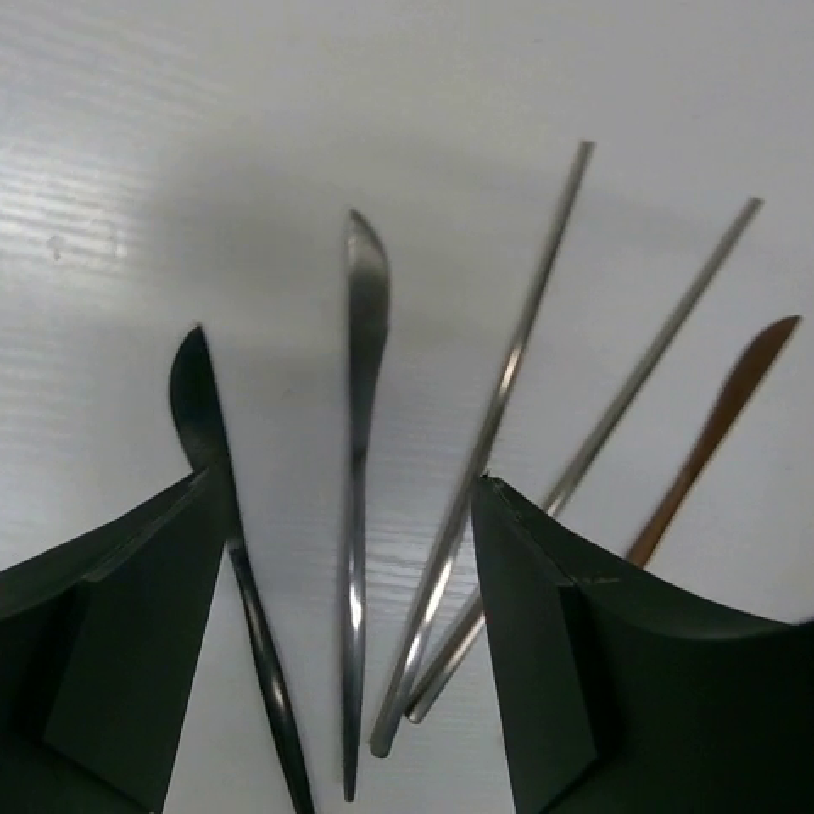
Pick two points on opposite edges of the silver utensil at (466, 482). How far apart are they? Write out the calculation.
Real size ≈ 23.3 cm
Endpoints: (375, 755), (580, 144)
Size in pixels = sqrt((580 - 375)^2 + (755 - 144)^2) = 644 px
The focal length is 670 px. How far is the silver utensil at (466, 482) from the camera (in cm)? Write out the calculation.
Depth = focal length * real size / size in pixels = 670 * 23.3 / 644 = 24.2 cm
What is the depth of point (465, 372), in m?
0.23
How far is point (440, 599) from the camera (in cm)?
24.6
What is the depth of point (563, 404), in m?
0.24
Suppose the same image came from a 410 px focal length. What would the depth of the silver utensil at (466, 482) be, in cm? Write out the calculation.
Depth = focal length * real size / size in pixels = 410 * 23.3 / 644 = 14.8 cm
